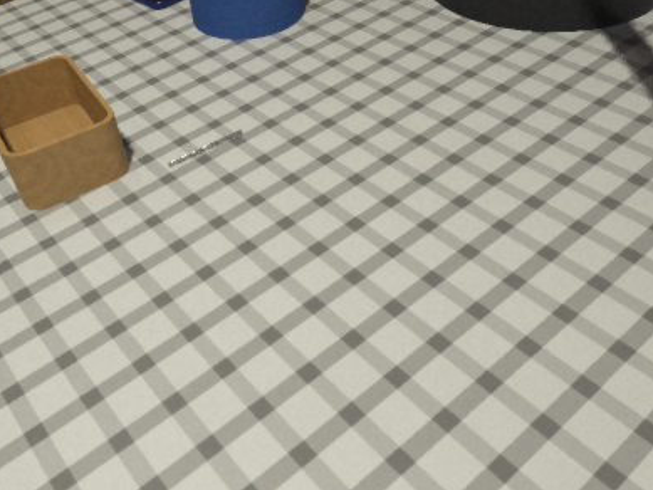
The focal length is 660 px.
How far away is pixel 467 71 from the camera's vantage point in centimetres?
48.5

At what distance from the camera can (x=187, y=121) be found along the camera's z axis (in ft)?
1.487

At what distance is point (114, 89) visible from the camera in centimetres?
48.7

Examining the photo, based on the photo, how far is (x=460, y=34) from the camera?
0.524m

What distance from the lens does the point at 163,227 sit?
37.8cm

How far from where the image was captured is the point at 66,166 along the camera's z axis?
0.382 metres
